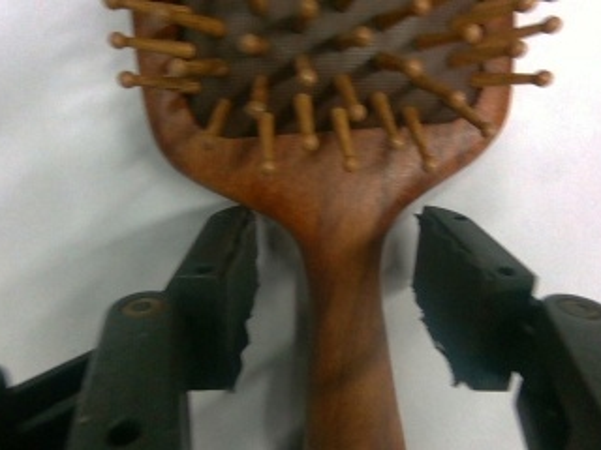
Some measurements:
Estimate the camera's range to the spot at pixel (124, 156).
0.103 m.
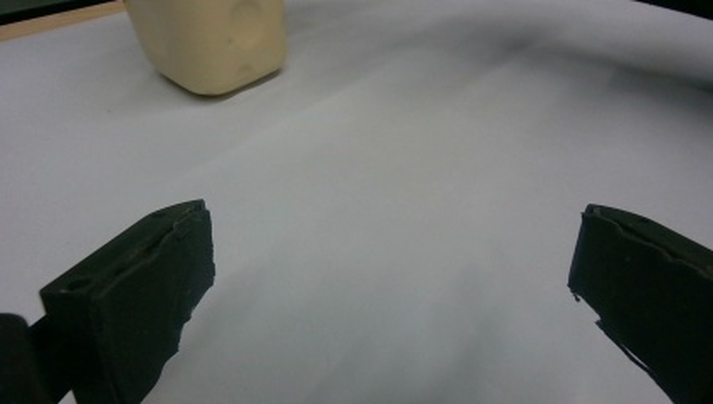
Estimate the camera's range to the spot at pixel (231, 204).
0.190 m.
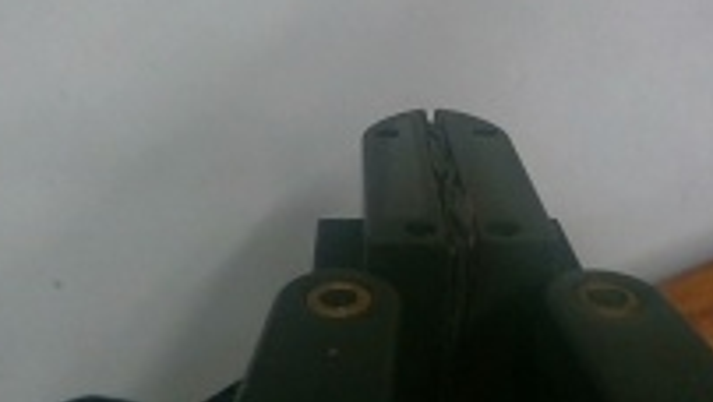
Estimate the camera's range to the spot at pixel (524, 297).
0.080 m.
